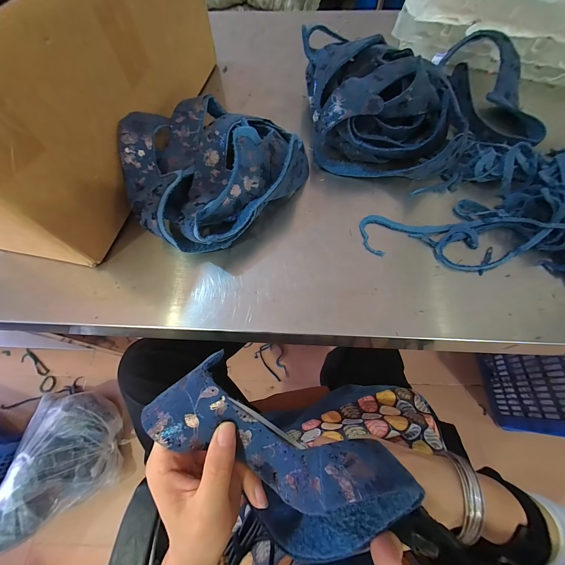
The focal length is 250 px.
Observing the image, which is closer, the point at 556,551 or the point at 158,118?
the point at 556,551

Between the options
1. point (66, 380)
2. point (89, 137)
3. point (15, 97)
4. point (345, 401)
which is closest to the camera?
point (15, 97)

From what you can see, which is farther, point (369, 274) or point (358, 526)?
point (369, 274)

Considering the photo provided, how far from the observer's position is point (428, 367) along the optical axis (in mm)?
1133

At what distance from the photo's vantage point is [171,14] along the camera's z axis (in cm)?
36.9

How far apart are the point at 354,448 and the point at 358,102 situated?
1.292 ft

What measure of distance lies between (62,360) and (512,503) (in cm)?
144.7

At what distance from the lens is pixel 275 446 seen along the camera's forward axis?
6.80 inches

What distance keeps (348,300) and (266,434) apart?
174 mm

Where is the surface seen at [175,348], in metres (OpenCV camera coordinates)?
(-0.191, 0.119, 0.453)

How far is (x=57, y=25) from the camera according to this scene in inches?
8.88

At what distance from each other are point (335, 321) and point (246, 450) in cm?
15.9

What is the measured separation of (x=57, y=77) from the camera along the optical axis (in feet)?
0.761

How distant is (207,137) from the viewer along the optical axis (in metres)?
0.363

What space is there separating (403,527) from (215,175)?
40.9 cm

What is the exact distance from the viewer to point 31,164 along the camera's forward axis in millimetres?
225

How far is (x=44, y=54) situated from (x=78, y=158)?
83mm

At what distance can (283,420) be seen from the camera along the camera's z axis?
46.7 cm

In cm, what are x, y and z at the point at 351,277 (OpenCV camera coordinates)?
(8.5, -0.6, 31.3)

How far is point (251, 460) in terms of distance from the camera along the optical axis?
7.09 inches

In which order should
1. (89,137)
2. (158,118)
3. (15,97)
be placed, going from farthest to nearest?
(158,118) → (89,137) → (15,97)

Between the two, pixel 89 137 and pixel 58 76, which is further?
pixel 89 137

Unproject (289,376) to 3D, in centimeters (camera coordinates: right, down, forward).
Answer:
(2.8, 39.4, 105.9)
